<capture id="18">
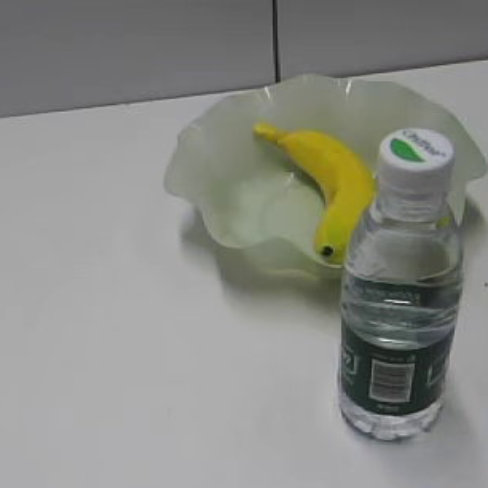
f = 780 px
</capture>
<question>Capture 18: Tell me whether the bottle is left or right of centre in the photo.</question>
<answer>Right</answer>
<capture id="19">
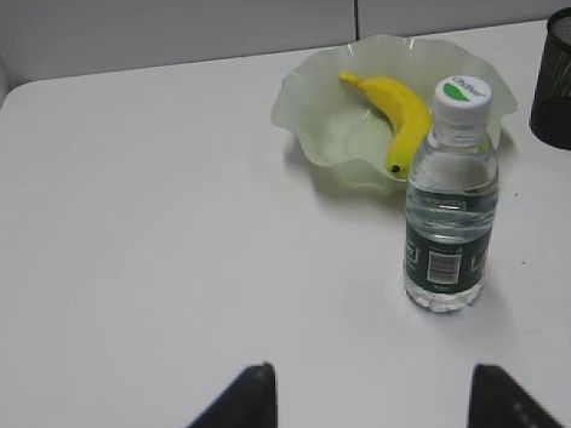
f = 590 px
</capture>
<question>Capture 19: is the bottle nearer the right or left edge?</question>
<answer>Right</answer>
